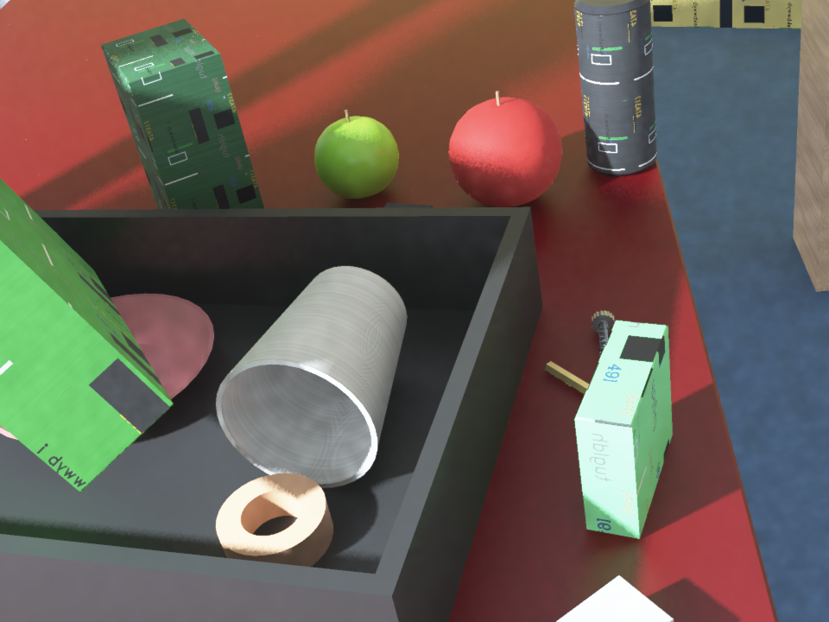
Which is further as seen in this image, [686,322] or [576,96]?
[576,96]

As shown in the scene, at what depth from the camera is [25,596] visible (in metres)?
0.506

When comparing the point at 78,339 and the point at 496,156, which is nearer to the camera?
the point at 78,339

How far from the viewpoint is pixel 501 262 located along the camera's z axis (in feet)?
2.016

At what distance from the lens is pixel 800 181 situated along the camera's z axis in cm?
204.1

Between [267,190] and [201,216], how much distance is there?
0.185m

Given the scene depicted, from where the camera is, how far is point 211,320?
2.456 feet

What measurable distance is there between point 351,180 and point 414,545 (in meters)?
0.424

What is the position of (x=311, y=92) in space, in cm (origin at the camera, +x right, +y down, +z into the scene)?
(-10.1, -21.3, 105.5)

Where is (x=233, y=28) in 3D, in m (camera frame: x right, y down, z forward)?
(-0.209, -0.327, 1.249)

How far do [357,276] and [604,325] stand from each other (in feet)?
0.512

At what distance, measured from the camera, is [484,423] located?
1.854 ft

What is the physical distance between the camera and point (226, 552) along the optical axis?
1.795 ft

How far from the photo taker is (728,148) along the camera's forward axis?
2507 millimetres

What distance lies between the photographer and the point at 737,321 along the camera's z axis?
1.980 m

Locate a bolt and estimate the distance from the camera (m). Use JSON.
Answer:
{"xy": [603, 326], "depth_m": 0.657}

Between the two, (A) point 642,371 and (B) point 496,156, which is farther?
(B) point 496,156

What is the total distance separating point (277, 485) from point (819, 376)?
1.463m
